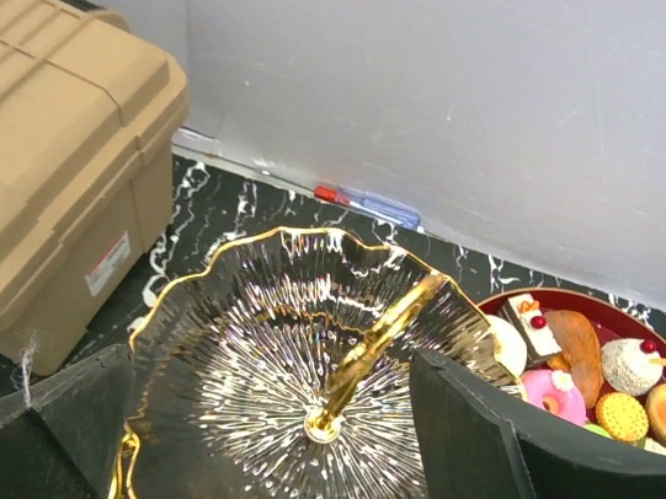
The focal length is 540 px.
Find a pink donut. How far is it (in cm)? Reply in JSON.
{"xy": [553, 393], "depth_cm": 48.1}
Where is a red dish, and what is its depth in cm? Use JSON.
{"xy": [614, 323], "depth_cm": 54.5}
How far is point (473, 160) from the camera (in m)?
0.512
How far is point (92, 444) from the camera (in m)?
0.120
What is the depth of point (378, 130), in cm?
51.9
